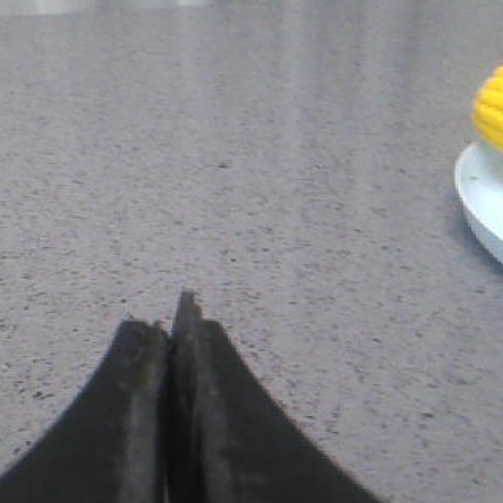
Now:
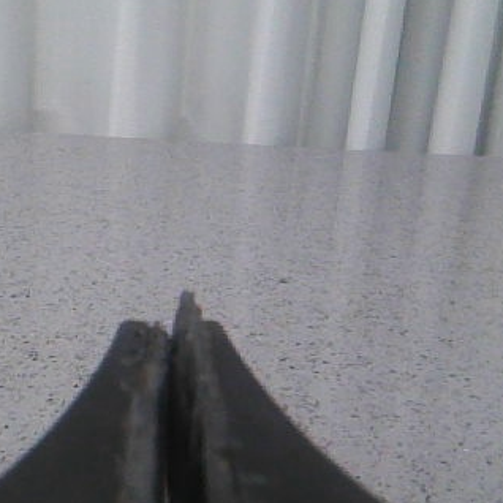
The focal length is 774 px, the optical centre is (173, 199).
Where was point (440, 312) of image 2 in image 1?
[375, 179]
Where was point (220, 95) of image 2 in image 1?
out of view
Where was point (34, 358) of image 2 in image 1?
out of view
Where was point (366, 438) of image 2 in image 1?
[304, 325]
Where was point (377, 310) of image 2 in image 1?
[314, 186]
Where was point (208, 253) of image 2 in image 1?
[147, 143]
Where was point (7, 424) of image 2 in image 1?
out of view
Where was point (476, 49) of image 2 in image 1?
out of view
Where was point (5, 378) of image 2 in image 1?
out of view
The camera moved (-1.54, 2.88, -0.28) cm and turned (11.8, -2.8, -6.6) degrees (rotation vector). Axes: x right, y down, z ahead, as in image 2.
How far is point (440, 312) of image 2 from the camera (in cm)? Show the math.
Match in image 1: (375, 179)
Lens distortion: small
With the camera's turn undone = (375, 179) rotated by (-11.8, 2.8, 6.6) degrees = (412, 367)
Parallax in y = 367 - 312 = 55 px
Pixels from centre = 367 - 199 = 168 px
Depth = (focal length × move down - pixels from centre × move ahead) / parallax = (774 × 2.88 - 168 × (-0.28)) / 55 = (2229.12 - (-47.04)) / 55 = 2276.16 / 55 = 41.4 cm
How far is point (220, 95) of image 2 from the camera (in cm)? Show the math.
Match in image 1: out of view, so can't triangulate
Estimated depth ≈ 75.7 cm
